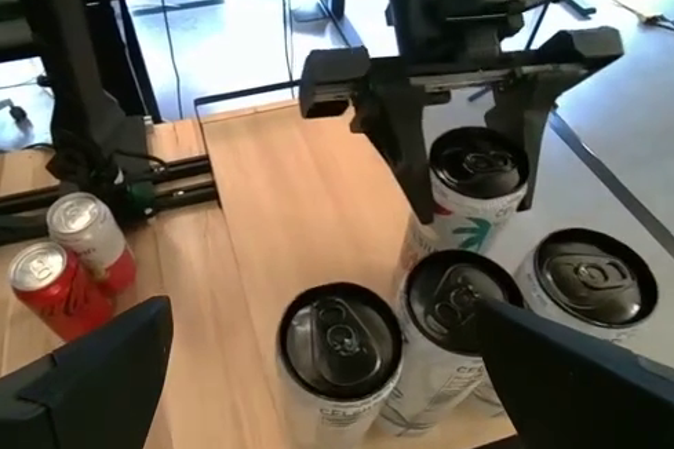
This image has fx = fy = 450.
Query: gripper has to go left to reach the red can @ x=55, y=288?
[A] Yes
[B] No
Result: A
Query: Ignoring left-right and up-down, how far ahead of the fingers along the tool axis is the red can @ x=55, y=288?
[A] 8.5 cm
[B] 15.5 cm
[C] 28.3 cm
Result: C
Query: Along the approach direction, how far is the tall silver printed beverage can @ x=337, y=346 past the fingertips?
[A] 6.6 cm
[B] 4.0 cm
Result: A
Query: If I want the fingers aimed exactly at the tall silver printed beverage can @ x=337, y=346, how do I shift them without going forward?
[A] 0.8 cm to the right and 5.5 cm up
[B] 0.8 cm to the right and 5.5 cm down
Result: B
